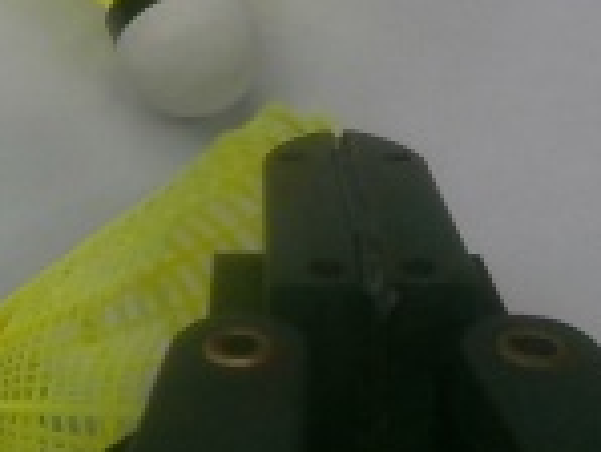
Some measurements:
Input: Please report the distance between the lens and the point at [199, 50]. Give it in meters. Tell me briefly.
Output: The point at [199, 50] lies at roughly 0.155m from the camera.
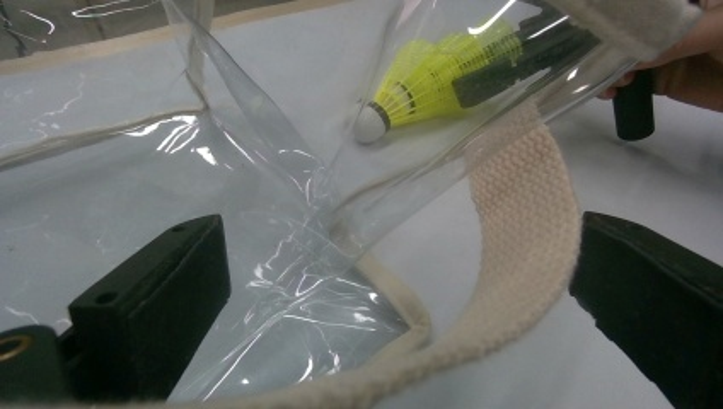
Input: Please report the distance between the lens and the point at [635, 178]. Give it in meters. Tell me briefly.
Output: The point at [635, 178] lies at roughly 0.262m from the camera.
